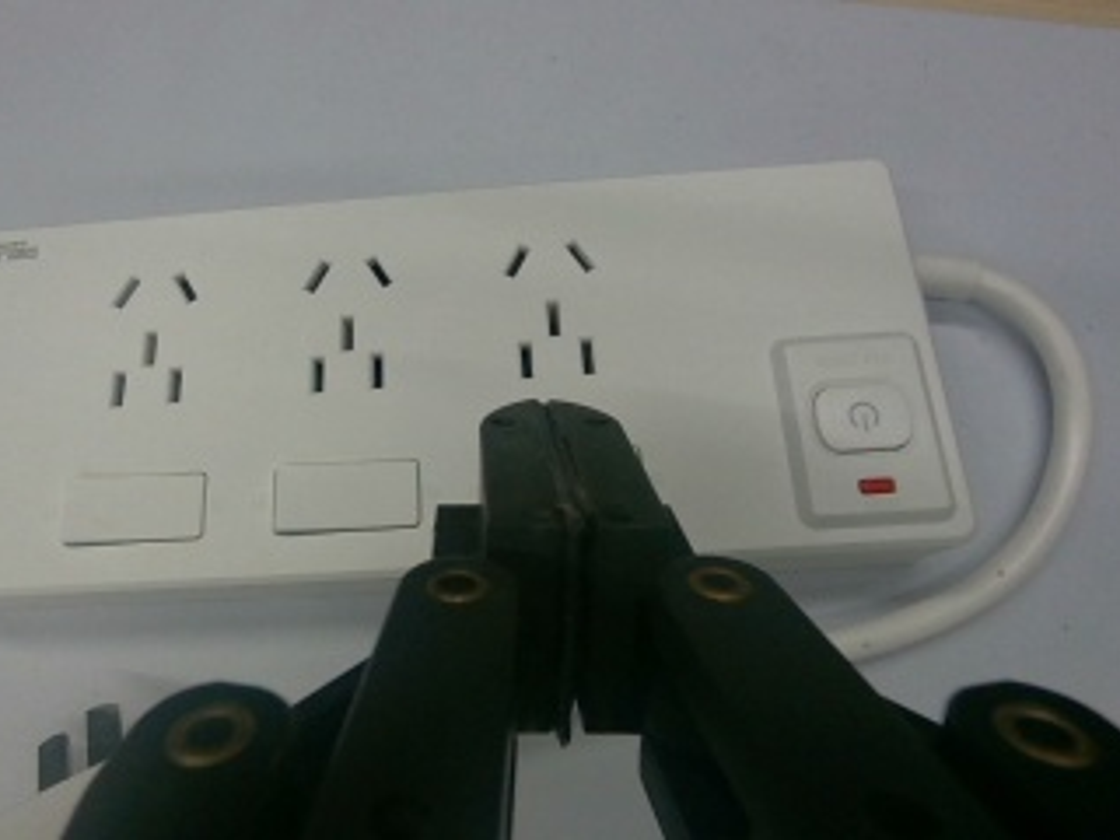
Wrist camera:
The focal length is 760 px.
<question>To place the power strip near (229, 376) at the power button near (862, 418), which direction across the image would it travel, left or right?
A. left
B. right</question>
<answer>B. right</answer>
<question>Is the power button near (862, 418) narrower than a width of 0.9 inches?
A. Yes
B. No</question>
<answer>A. Yes</answer>
